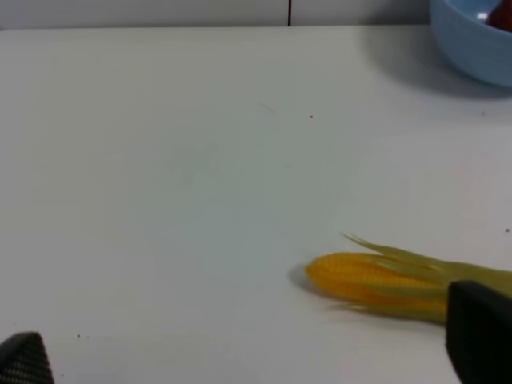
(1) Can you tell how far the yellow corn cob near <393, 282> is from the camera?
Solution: About 39.1 centimetres.
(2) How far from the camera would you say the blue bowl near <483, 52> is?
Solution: Approximately 54.0 centimetres.
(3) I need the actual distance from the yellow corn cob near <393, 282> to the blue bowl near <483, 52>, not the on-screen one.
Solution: Looks like 30.5 centimetres.
